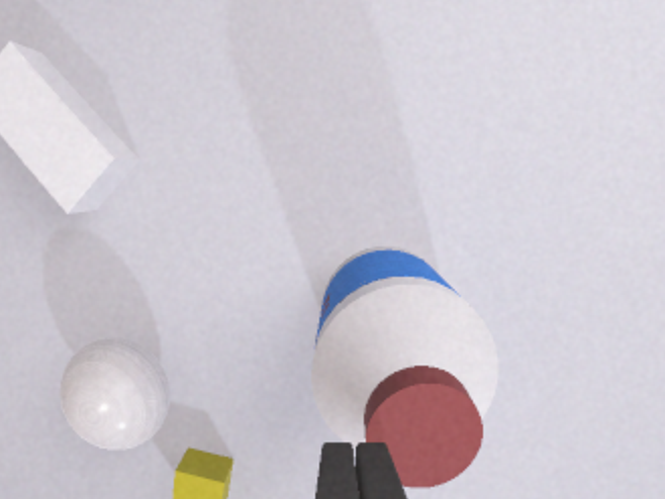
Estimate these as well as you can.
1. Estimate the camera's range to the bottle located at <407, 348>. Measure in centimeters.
Approx. 14.8 centimeters
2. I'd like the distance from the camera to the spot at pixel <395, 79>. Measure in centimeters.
Approx. 25.5 centimeters
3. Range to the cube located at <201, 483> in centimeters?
Approx. 25.6 centimeters
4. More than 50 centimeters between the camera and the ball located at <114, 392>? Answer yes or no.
No
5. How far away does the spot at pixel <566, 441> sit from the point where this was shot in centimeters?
Approx. 27.7 centimeters
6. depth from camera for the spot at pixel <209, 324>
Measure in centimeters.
Approx. 27.2 centimeters
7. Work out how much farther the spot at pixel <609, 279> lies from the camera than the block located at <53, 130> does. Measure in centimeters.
Approx. 3.9 centimeters
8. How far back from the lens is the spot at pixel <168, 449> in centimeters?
Approx. 28.2 centimeters
